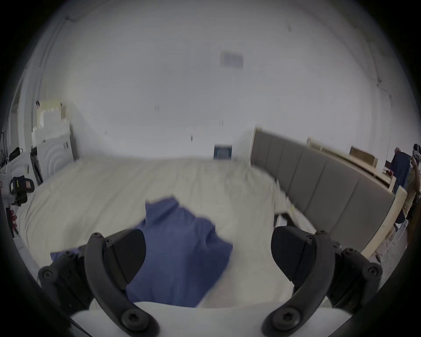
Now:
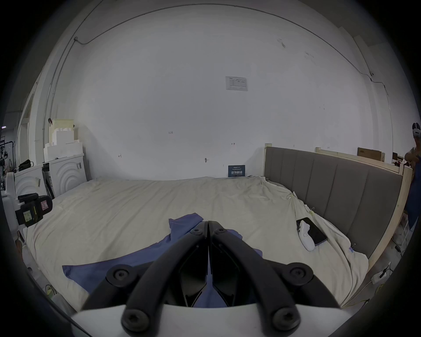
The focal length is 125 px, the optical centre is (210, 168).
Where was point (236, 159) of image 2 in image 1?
[223, 139]
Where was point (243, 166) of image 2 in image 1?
[230, 147]
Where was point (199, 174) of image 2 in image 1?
[184, 153]
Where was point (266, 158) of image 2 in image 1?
[255, 141]
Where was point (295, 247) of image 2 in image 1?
[268, 243]
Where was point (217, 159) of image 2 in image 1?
[203, 138]
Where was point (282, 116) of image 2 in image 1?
[277, 100]
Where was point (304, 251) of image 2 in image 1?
hidden
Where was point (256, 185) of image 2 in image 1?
[240, 169]
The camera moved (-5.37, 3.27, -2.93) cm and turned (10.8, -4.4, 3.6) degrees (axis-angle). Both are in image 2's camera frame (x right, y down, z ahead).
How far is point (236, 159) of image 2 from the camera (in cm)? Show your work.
Match in image 1: (223, 139)
Lens distortion: small
With the camera's turn undone = (223, 139) rotated by (-10.8, 4.4, -3.6) degrees = (231, 162)
Disparity in x = 231 - 236 = -5 px, too small to triangulate
Depth by eye ≈ 123.0 cm
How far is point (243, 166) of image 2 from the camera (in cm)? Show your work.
Match in image 1: (230, 147)
Lens distortion: small
With the camera's turn undone = (230, 147) rotated by (-10.8, 4.4, -3.6) degrees = (239, 169)
Disparity in x = 239 - 243 = -4 px, too small to triangulate
Depth by eye ≈ 124.7 cm
